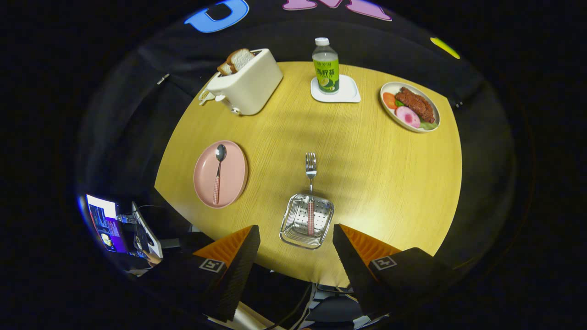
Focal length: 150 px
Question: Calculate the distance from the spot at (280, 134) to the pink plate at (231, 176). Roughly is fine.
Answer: 19 centimeters.

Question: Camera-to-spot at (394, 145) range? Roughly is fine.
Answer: 30 centimeters.

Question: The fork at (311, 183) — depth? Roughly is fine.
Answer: 33 centimeters.

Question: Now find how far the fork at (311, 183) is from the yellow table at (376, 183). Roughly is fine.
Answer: 15 centimeters.

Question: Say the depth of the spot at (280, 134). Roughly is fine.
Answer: 38 centimeters.

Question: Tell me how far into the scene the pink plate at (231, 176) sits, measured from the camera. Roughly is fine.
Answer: 38 centimeters.

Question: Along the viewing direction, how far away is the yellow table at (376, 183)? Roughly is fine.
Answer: 30 centimeters.

